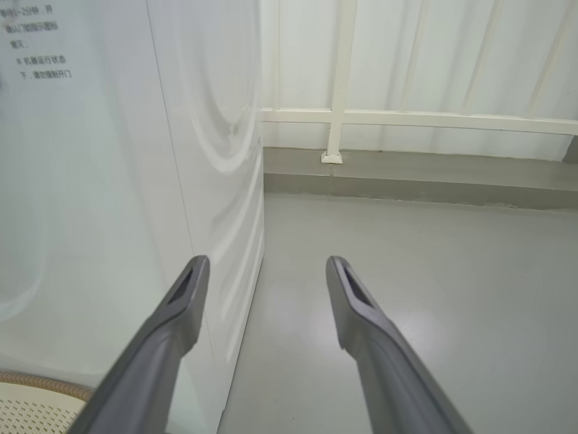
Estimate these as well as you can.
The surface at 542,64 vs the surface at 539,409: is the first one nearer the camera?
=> no
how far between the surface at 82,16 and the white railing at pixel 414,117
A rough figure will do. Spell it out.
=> ninety-eight centimetres
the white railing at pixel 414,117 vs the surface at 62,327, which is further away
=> the white railing at pixel 414,117
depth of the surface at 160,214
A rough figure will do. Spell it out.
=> eighteen centimetres
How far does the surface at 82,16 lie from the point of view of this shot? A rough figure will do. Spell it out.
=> eleven centimetres
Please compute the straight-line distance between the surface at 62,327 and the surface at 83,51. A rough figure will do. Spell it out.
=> twenty-four centimetres
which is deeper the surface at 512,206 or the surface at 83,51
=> the surface at 512,206
